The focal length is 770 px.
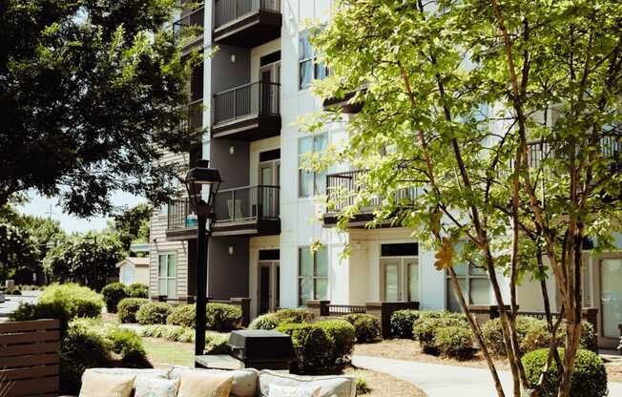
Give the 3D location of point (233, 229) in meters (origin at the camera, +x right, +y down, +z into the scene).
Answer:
(-2.83, 1.13, 28.00)

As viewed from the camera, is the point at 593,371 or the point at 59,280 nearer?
the point at 593,371

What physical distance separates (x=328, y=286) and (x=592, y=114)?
19.5m

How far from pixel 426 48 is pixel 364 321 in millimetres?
15340

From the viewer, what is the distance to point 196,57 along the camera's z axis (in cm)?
1728

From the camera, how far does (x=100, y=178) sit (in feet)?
50.8

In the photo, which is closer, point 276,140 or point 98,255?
point 276,140

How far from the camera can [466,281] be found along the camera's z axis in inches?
835

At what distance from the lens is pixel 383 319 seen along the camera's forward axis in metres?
21.7

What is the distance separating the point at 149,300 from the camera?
107 ft

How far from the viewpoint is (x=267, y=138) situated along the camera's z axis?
97.0 ft

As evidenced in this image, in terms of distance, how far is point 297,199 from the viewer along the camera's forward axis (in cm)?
2697

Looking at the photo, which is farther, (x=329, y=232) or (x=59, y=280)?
(x=59, y=280)

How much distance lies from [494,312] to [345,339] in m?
4.76

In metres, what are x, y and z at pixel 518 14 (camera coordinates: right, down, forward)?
(1.76, -1.55, 6.50)

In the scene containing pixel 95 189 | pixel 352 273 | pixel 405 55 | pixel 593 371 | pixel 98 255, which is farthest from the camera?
pixel 98 255

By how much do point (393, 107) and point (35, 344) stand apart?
25.7 ft

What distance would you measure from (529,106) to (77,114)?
994cm

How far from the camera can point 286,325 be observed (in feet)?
51.0

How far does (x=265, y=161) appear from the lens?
29719 mm

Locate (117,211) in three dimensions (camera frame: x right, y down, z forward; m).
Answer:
(-4.06, 0.27, 16.14)

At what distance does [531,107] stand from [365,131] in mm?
1490

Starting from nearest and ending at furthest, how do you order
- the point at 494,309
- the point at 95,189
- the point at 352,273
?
the point at 95,189 → the point at 494,309 → the point at 352,273
